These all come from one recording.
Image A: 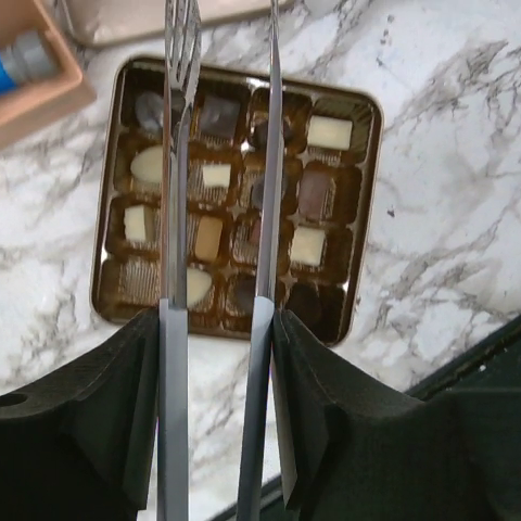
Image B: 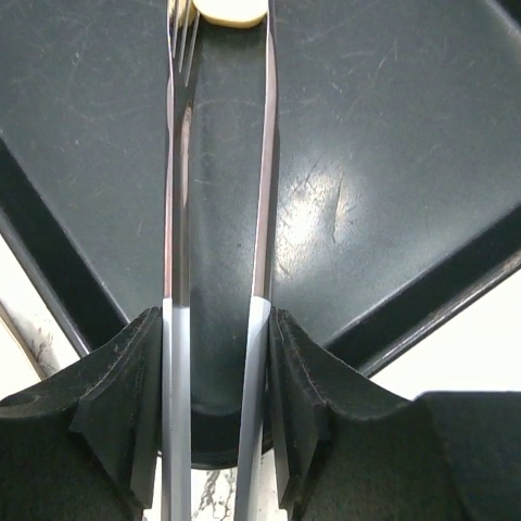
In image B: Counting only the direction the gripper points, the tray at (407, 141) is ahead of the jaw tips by 76 millimetres.
